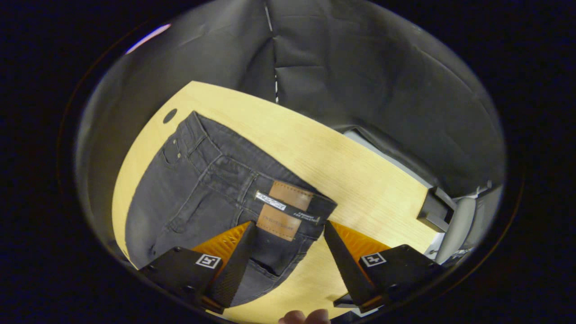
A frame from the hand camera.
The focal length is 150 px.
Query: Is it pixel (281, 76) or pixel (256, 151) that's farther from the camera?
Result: pixel (281, 76)
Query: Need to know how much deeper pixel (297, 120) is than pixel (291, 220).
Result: 2.7 in
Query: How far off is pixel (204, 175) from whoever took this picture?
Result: 7.0 in
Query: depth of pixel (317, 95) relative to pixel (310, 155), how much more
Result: 21.7 in
